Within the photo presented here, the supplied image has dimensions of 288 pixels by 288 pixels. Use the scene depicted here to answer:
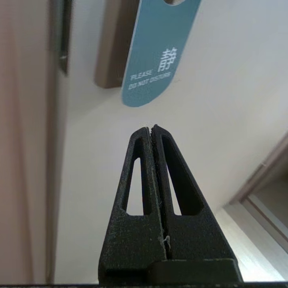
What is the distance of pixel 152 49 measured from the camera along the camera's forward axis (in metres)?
0.266

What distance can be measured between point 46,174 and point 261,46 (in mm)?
461

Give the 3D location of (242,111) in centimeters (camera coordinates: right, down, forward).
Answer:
(24.2, -8.0, 65.5)

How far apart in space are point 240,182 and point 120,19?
3.352ft

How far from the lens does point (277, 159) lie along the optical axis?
3.735 ft

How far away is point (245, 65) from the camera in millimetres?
517

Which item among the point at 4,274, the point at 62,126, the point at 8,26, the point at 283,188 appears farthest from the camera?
the point at 283,188

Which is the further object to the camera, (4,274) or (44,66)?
(4,274)

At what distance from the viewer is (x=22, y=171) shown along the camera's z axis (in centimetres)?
42.0

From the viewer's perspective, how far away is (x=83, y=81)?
0.331 m

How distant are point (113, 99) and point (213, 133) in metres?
0.342

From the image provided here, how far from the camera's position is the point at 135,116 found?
432 millimetres

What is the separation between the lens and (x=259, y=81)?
0.599 metres

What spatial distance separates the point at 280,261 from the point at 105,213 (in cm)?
93.8

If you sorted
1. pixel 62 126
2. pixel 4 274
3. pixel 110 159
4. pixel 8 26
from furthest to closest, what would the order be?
pixel 4 274 > pixel 110 159 > pixel 62 126 > pixel 8 26

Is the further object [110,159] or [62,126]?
[110,159]

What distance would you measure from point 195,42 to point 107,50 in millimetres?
152

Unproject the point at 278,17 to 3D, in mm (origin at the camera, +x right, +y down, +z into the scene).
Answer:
(235, -223, 473)

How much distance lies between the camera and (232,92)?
22.13 inches

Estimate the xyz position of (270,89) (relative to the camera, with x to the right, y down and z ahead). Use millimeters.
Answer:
(312, -133, 664)

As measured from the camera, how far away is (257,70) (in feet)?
1.838

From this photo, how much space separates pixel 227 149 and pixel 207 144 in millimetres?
137

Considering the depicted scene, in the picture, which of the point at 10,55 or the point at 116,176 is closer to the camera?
the point at 10,55
